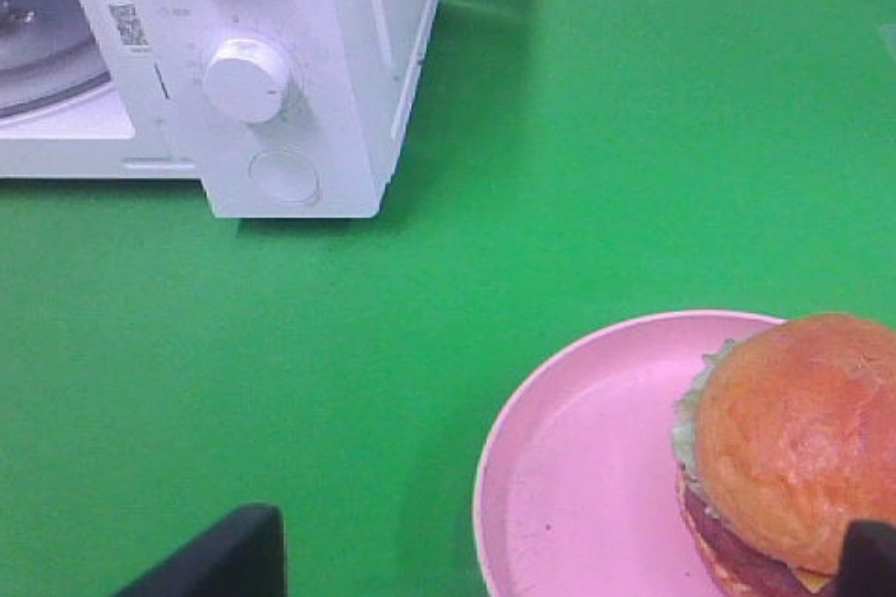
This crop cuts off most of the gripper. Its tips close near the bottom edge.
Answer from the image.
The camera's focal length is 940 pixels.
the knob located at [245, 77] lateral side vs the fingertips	Left.
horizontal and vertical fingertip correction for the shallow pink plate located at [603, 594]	18 millimeters right; 158 millimeters down.
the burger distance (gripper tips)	214 millimeters.
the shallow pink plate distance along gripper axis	211 millimeters.
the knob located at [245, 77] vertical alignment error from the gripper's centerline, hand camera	27 millimeters up.
